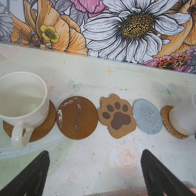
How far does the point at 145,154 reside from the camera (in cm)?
9.6

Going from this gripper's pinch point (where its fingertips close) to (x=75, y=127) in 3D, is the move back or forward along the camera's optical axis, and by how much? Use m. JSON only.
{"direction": "forward", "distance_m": 0.180}

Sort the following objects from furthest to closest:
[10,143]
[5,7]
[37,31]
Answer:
[37,31] → [5,7] → [10,143]

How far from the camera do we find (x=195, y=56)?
49.6cm

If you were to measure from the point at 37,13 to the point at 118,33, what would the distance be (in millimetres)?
256

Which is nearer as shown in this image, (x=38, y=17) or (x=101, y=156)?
(x=101, y=156)

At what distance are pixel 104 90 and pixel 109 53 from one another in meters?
0.168

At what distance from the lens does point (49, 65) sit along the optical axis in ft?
1.155

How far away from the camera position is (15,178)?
6.7 cm

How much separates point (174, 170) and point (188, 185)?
0.041 metres

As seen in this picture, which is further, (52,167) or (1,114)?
(52,167)

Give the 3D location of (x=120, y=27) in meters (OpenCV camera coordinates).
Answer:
(0.073, -0.220, 0.361)

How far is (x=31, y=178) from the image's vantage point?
7.3 centimetres

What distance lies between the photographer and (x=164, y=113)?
0.378 metres

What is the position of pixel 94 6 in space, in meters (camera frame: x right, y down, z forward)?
(-0.010, -0.244, 0.307)

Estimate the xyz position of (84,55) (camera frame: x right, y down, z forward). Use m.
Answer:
(-0.055, -0.158, 0.435)

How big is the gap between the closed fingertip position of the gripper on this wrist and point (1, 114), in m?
0.159

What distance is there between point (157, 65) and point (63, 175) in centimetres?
54.6

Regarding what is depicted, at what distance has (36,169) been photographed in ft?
0.254

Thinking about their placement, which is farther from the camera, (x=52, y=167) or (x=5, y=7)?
(x=5, y=7)

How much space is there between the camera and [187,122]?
305 mm

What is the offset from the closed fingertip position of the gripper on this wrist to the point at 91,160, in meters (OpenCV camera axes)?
(-0.014, 0.087, 0.166)

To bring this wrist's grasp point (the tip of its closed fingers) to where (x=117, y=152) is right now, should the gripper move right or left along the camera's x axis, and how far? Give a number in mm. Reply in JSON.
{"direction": "right", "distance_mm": 52}

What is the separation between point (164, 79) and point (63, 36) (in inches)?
17.03

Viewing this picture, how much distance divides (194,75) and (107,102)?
1.686 ft

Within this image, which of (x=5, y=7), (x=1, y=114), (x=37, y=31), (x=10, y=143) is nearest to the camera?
(x=1, y=114)

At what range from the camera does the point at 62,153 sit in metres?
0.253
